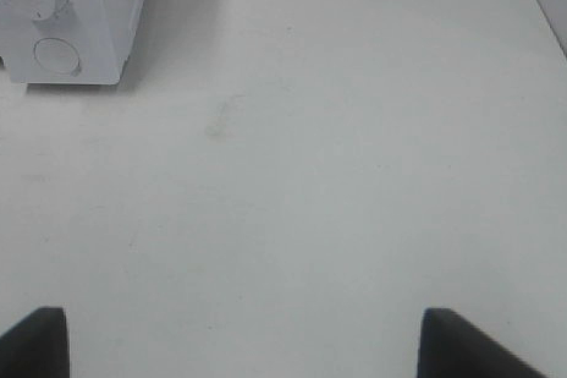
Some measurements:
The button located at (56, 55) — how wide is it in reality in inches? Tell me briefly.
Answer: I'd estimate 1.4 inches.
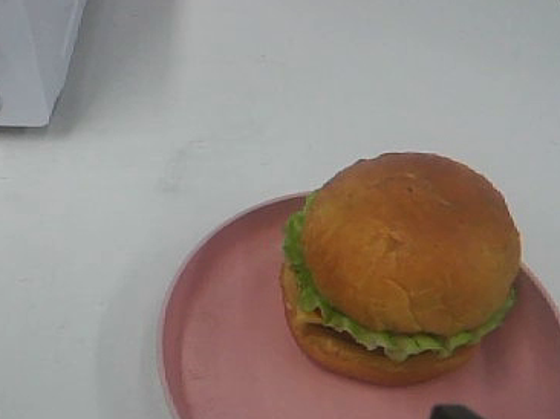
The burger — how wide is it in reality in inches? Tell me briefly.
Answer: I'd estimate 4.4 inches.
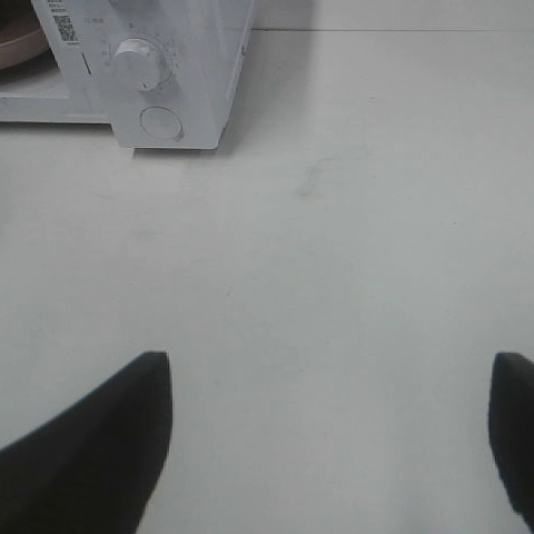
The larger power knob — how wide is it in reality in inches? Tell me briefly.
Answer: I'd estimate 1.7 inches.
